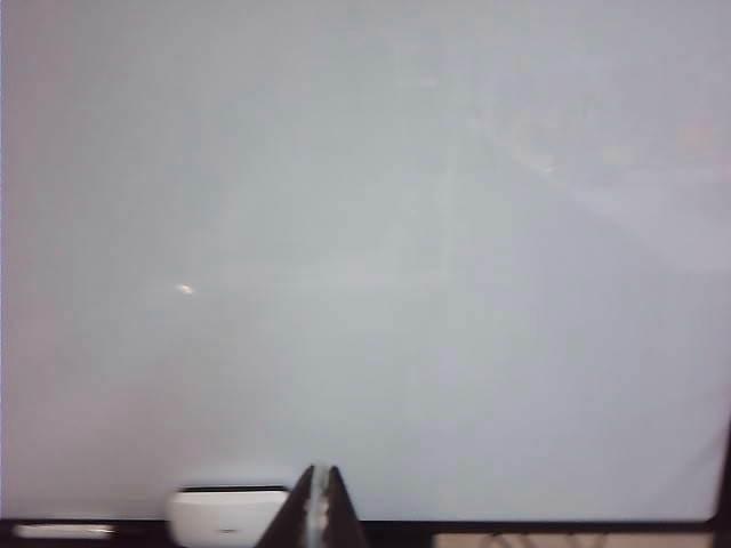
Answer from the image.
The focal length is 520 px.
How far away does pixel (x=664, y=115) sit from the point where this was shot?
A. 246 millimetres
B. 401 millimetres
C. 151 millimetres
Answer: B
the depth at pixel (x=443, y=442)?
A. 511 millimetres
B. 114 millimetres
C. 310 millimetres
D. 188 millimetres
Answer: A
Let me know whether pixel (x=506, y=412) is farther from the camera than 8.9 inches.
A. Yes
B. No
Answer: A
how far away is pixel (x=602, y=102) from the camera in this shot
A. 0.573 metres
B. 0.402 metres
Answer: B
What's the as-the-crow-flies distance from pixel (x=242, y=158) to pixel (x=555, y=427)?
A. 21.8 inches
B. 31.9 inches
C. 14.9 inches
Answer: C
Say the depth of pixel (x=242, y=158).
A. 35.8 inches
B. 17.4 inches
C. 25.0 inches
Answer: B
